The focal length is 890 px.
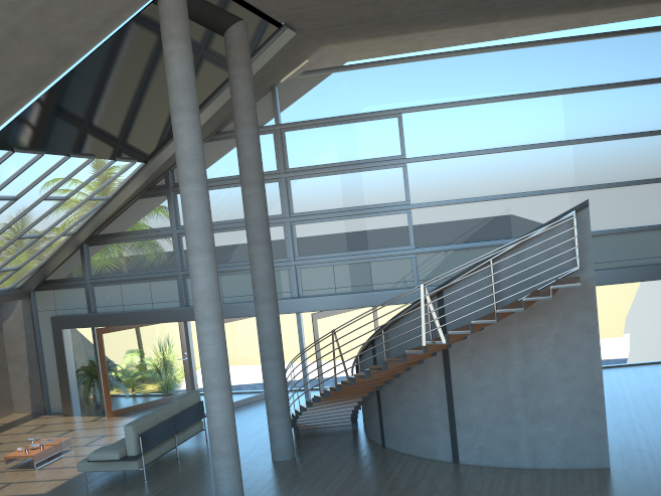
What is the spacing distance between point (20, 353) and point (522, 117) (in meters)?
12.6

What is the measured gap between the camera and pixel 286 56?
16891 millimetres

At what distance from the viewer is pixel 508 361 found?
1228 cm

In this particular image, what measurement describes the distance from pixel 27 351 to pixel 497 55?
1247cm

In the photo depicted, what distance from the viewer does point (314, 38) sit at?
55.1 feet

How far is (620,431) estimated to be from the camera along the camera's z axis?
13.7 m

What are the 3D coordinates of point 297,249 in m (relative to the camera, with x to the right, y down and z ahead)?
(-0.67, 0.03, 18.07)

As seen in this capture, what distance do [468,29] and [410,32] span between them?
117cm

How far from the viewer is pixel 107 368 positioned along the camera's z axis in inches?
761

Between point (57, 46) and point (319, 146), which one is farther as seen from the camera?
point (319, 146)

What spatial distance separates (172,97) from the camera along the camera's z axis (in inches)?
464

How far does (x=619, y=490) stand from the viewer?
1092 cm

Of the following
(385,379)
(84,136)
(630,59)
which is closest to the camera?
(385,379)

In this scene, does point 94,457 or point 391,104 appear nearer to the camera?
point 94,457

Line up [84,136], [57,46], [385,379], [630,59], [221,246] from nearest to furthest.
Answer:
[57,46] < [385,379] < [84,136] < [630,59] < [221,246]

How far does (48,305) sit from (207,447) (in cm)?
681

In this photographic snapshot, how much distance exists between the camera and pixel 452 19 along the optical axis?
1639cm

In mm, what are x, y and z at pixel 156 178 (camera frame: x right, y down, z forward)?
(-3647, -1446, 18878)

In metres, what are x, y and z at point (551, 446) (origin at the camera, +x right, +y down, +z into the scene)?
(3.04, 2.72, 12.09)

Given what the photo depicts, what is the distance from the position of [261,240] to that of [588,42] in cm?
769

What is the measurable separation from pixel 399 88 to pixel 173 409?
7503 mm

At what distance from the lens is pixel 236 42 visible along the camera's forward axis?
45.8 feet

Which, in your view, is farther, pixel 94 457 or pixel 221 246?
pixel 221 246
